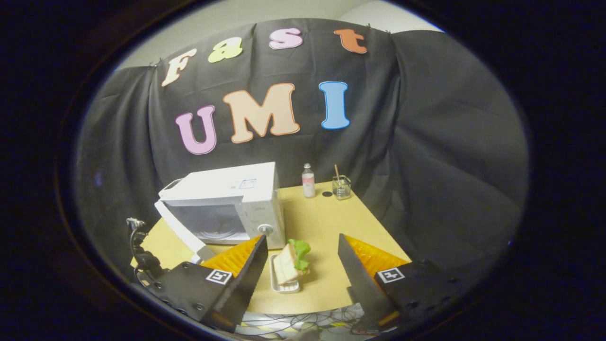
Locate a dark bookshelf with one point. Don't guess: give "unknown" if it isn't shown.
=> unknown
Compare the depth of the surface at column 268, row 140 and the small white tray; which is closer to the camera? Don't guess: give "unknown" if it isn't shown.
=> The small white tray
